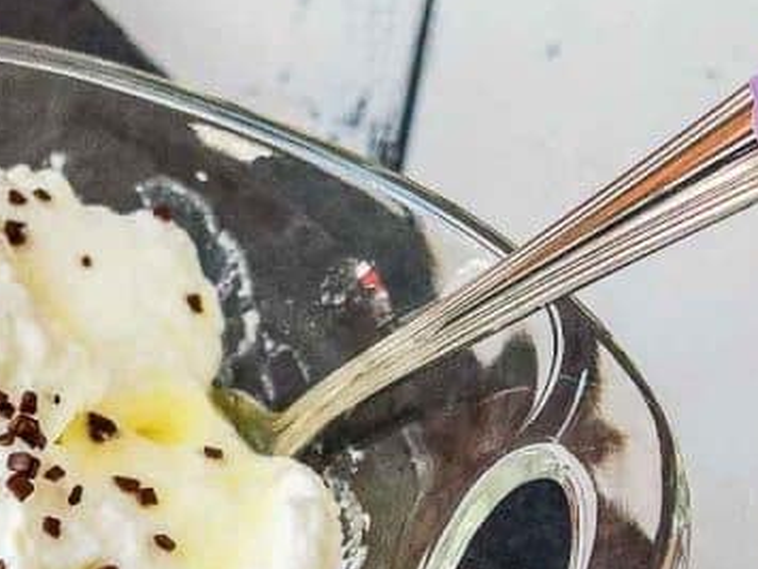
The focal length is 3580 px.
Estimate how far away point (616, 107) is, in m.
0.452
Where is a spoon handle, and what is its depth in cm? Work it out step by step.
Pixel: (563, 258)
Edge pixels: (271, 433), (756, 141)
Size in pixels = √((756 - 271)² + (433 - 141)²) = 566 px
Real size ≈ 5.5 cm
Depth = focal length × real size / size in pixels = 3580 × 5.5 / 566 = 34.8 cm
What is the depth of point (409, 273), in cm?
39.1
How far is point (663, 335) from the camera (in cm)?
42.8
